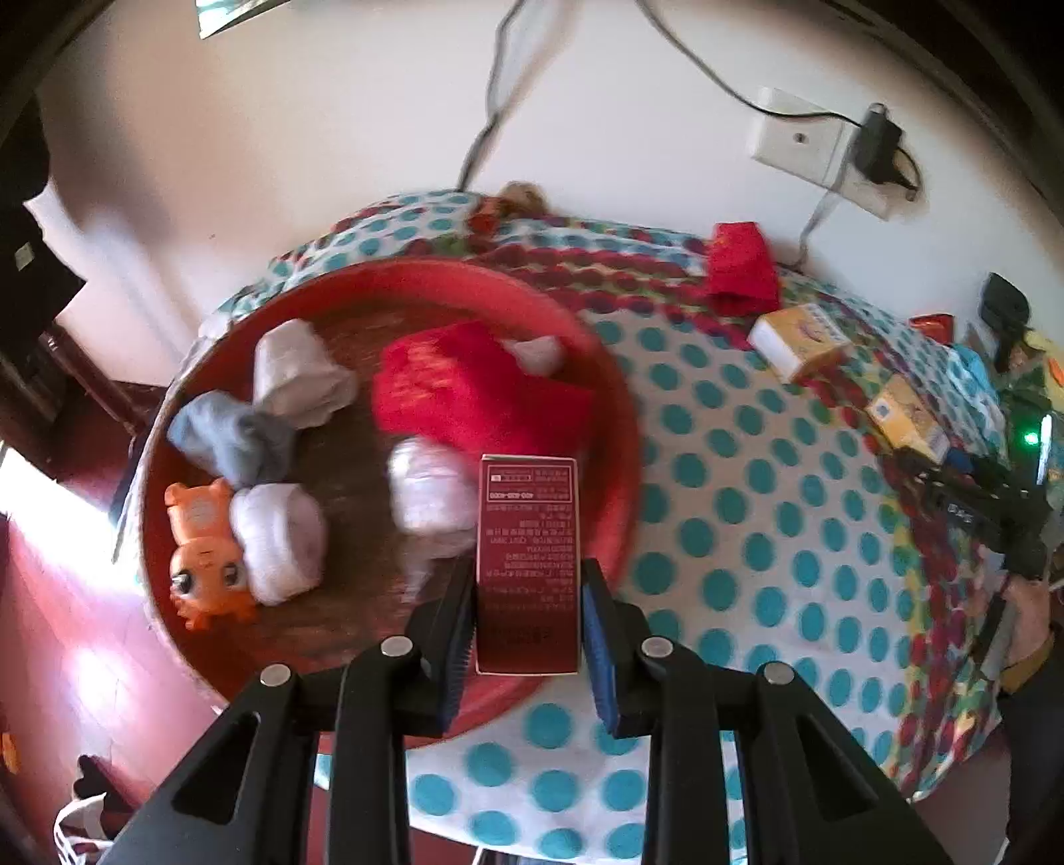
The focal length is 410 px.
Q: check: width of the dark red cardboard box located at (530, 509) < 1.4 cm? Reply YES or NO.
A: NO
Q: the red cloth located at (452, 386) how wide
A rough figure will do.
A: about 5 cm
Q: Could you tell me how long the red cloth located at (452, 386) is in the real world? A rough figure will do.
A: about 10 cm
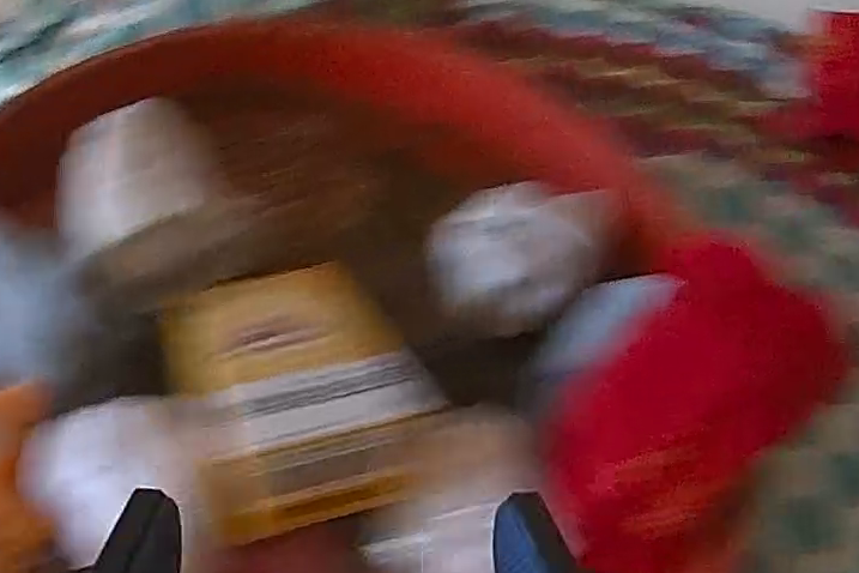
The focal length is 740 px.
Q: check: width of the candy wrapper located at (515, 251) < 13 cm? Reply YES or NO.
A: YES
